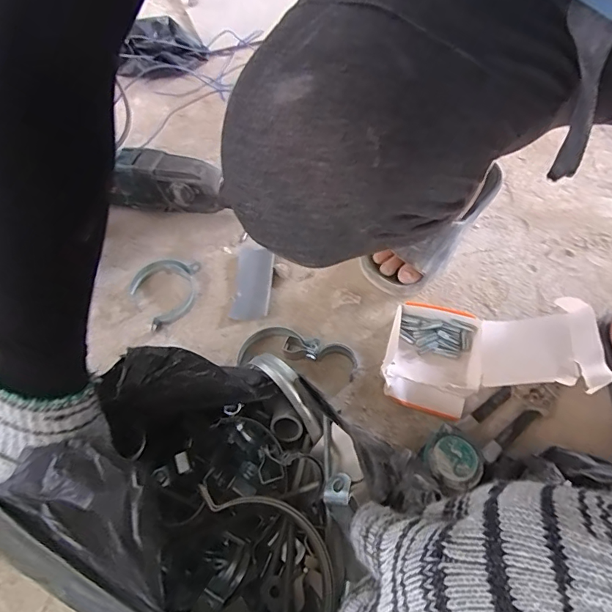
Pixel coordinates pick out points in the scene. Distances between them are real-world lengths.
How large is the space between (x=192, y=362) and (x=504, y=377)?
349 mm

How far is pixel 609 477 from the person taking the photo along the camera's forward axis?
423 mm

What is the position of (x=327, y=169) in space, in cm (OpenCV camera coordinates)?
(1.1, -6.9, 22.2)

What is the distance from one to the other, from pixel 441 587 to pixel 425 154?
0.202 meters

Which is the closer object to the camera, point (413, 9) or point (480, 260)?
point (413, 9)

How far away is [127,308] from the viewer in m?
0.659

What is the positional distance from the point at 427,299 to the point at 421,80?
438 mm

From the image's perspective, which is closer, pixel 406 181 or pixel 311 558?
pixel 406 181

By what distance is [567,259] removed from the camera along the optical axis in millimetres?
662

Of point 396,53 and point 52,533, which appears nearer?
point 396,53

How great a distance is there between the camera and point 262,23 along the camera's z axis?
137.8 cm

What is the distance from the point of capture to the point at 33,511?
33.6cm

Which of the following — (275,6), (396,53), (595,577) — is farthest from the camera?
(275,6)

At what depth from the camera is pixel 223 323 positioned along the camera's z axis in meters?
0.641

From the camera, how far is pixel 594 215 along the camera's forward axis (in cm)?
70.0

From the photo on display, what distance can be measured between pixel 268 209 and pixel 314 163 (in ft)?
0.145

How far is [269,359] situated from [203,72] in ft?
2.743

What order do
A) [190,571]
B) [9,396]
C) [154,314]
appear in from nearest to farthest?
[9,396]
[190,571]
[154,314]

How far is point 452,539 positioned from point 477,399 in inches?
16.31

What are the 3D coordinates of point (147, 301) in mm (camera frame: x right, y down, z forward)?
(-233, -7, 670)

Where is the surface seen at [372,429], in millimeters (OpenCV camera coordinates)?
(81, 150, 542)

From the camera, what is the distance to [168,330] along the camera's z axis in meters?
0.641

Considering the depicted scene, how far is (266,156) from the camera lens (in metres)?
0.234
